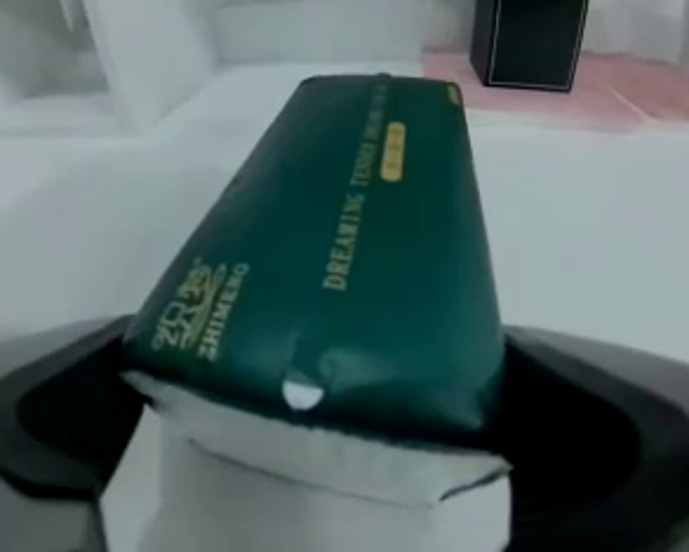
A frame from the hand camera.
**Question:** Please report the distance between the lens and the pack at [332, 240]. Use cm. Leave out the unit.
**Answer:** 10.4

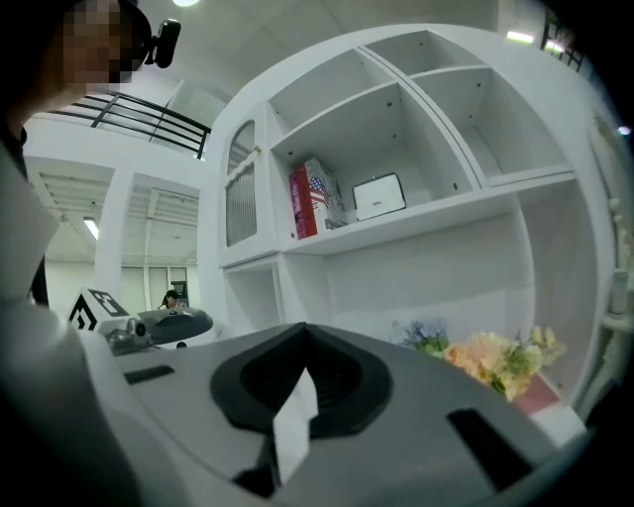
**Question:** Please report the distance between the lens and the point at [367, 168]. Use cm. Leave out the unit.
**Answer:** 47.5

